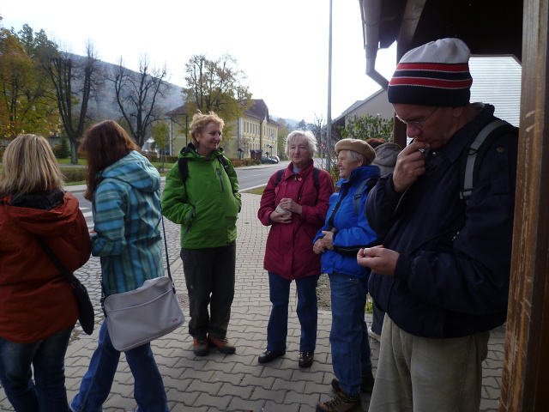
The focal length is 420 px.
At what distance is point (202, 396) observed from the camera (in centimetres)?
310

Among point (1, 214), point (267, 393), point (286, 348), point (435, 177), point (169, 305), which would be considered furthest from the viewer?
point (286, 348)

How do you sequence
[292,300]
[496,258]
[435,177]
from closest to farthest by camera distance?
[496,258] → [435,177] → [292,300]

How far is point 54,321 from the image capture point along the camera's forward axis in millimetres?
2268

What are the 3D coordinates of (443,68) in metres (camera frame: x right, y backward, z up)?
(0.57, -1.41, 0.46)

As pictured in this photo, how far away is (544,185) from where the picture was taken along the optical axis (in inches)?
36.0

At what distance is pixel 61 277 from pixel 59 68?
156ft

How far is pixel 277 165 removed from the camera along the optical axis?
68250 millimetres

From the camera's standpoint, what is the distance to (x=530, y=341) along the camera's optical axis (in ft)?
3.17

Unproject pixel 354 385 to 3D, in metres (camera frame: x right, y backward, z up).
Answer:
(0.54, -2.81, -1.21)

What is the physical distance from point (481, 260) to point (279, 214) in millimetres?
2197

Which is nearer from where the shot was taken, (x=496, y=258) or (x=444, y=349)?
(x=496, y=258)

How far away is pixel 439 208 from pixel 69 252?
76.1 inches

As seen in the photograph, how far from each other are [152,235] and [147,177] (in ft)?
1.24

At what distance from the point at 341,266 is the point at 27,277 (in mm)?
1836

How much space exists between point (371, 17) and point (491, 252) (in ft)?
8.85

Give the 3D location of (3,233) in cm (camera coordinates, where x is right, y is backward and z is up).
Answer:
(-138, -212, -14)

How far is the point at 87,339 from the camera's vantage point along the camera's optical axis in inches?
164

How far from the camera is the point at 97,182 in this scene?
249cm

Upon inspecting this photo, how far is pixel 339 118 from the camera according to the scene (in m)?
26.4

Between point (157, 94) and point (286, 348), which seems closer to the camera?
point (286, 348)

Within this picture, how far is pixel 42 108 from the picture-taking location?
113 feet

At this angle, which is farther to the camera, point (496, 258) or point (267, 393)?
point (267, 393)
